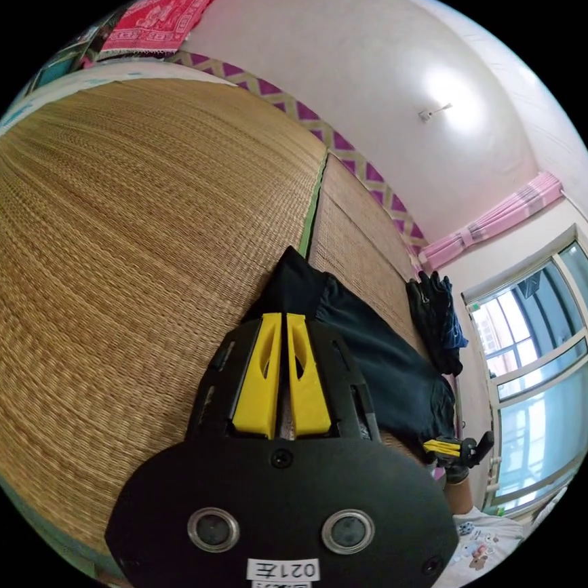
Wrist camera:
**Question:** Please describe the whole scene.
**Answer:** A gripper with yellow fingers is in front of a large woven mat, with black clothing lying on it. Behind the mat is a pale wall with a purple and beige zigzag border, and a window with pink fabric above it is on the right. Part of a person in a white patterned top is visible at the lower right, near a second gripper with yellow fingers.

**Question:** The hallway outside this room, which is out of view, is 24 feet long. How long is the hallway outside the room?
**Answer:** The hallway is 24 feet long.

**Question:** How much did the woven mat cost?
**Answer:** The photo doesn't show what the mat cost, so I can't tell.

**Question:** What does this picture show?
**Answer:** A fisheye view shows a black gripper with yellow fingers at a piece of black clothing on a woven mat in a room with a window.

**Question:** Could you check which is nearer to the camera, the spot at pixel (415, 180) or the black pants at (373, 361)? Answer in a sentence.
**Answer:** The black pants at (373, 361) are closer.

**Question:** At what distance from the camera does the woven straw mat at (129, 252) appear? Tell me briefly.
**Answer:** Estimated at 6.1 inches.

